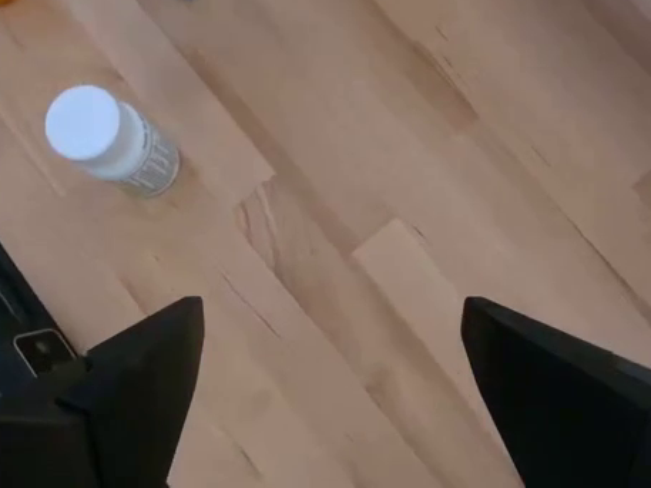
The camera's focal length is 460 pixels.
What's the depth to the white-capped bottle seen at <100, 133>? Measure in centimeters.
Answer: 25.2 cm.
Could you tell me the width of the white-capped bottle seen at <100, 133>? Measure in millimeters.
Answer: 46 mm.
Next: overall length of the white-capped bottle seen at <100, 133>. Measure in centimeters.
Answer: 9.5 cm.
